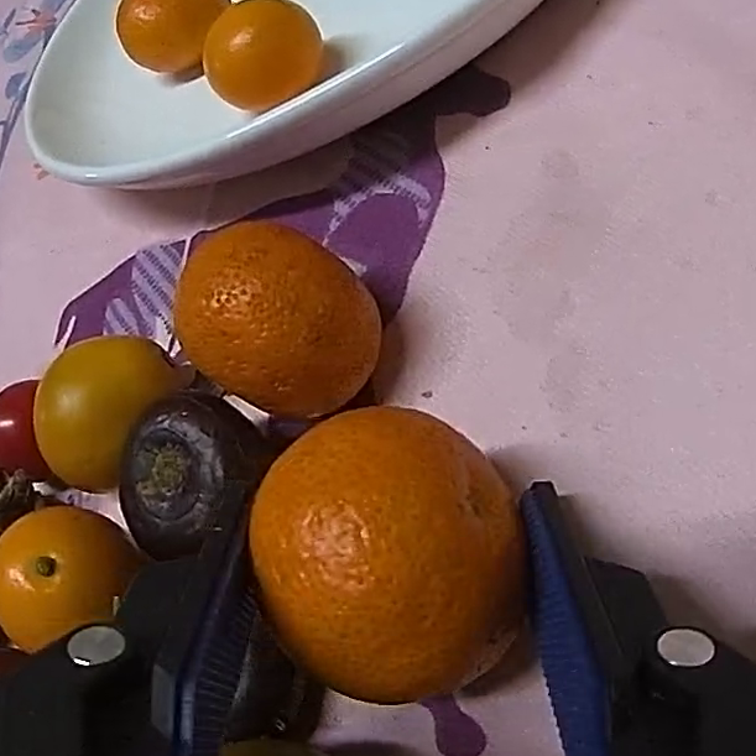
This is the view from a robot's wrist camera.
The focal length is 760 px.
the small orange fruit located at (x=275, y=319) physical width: 4 cm
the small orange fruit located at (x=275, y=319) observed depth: 14 cm
